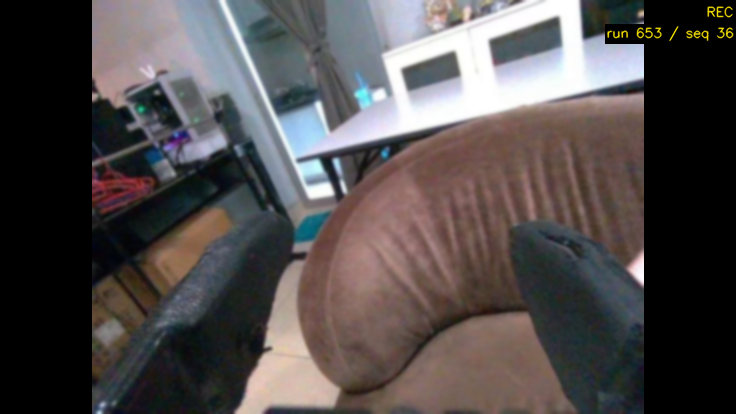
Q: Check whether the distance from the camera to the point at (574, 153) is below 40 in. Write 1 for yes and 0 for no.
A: 1
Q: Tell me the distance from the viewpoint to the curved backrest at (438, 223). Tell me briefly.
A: Depth: 27.5 in.
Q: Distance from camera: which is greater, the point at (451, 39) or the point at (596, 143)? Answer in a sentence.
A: The more distant is the point at (451, 39).
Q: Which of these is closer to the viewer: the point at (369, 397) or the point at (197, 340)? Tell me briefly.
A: Going with the point at (197, 340).
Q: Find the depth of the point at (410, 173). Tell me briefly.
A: 28.5 in from the camera.
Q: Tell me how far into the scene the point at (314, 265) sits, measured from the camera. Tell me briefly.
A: Somewhere near 25.8 in.
